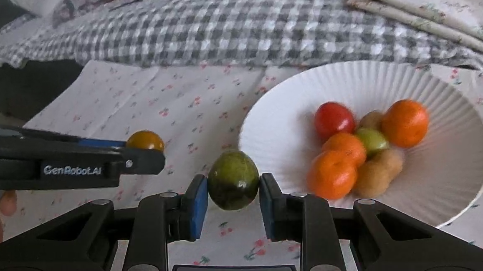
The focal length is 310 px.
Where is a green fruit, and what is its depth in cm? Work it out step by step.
Position in the image: (233, 178)
Opposite edges: (233, 150), (233, 209)
Apparent span = 209 − 150 = 59 px
Physical span ≈ 2.6 cm
Distance from the camera = focal length × physical span / apparent span = 310 × 2.6 / 59 = 13.7 cm
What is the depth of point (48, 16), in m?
1.099
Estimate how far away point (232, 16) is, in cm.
46.9
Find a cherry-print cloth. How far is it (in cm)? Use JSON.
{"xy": [196, 106], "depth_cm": 38.5}
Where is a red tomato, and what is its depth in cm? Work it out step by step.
Position in the image: (333, 118)
Opposite edges: (314, 124), (352, 114)
Apparent span = √((352 − 314)² + (124 − 114)²) = 39 px
Physical span ≈ 3.5 cm
Distance from the camera = focal length × physical span / apparent span = 310 × 3.5 / 39 = 27.8 cm
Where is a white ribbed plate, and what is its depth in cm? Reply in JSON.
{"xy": [446, 171], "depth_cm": 19.7}
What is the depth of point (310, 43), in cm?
39.5
